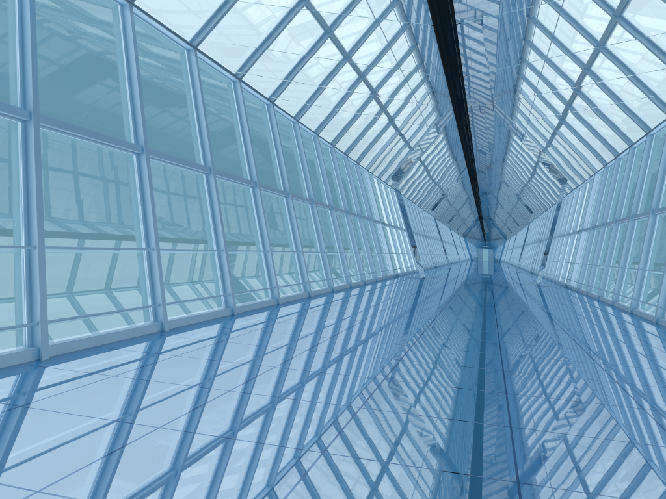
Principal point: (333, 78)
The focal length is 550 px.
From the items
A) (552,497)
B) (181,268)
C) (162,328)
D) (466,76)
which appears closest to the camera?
(552,497)

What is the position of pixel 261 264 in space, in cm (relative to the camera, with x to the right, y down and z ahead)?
(-379, 991, 2931)

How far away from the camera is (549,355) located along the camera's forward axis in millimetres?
6391

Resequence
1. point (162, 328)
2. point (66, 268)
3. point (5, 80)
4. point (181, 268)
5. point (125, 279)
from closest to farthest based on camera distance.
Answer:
1. point (162, 328)
2. point (181, 268)
3. point (125, 279)
4. point (66, 268)
5. point (5, 80)

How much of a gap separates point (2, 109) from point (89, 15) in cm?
4924

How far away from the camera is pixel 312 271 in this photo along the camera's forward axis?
27.5 m

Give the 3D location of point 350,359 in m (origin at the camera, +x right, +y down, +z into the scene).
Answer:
(0.17, 2.84, 5.54)

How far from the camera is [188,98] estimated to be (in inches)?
1644

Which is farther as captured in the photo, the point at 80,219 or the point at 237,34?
the point at 80,219

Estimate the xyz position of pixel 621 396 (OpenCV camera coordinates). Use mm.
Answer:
(2404, 2658, 4590)

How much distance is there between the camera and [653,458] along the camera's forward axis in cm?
317

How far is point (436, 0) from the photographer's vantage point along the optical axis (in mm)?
5988

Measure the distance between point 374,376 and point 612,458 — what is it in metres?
2.17

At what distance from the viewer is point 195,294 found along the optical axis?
3334 centimetres

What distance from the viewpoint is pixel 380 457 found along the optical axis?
2969mm

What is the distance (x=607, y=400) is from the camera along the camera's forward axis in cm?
444

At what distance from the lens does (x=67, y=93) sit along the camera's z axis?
47.9 meters

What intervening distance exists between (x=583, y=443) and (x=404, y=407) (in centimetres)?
118

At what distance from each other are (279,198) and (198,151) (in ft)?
32.5

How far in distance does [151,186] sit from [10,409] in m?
3.96

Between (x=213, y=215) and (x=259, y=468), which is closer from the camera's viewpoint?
(x=259, y=468)

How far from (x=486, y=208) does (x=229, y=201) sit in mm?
15133
